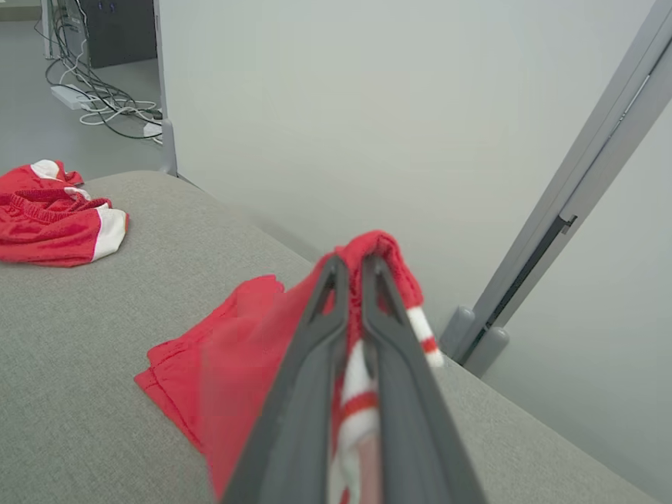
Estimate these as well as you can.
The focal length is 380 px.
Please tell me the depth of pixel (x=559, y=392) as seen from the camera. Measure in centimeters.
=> 67.2 cm
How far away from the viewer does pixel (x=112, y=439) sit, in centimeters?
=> 33.4 cm
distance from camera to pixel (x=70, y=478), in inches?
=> 12.2 in
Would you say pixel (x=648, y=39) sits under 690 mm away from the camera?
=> yes
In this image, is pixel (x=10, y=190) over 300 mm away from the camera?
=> yes
